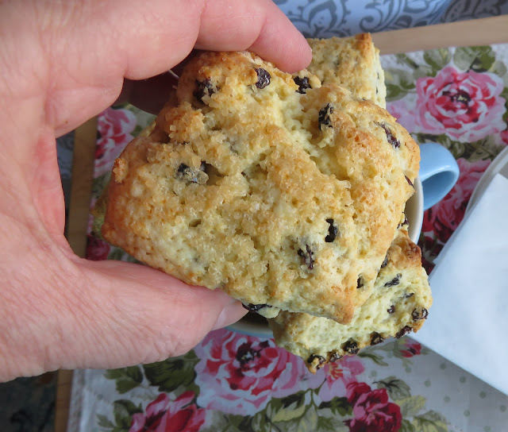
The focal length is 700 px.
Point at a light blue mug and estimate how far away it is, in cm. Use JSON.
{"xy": [420, 201], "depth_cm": 24.7}
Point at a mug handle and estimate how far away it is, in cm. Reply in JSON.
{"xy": [436, 172], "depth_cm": 26.1}
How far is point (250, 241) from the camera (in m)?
0.197
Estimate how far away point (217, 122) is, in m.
0.205
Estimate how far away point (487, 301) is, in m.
0.283
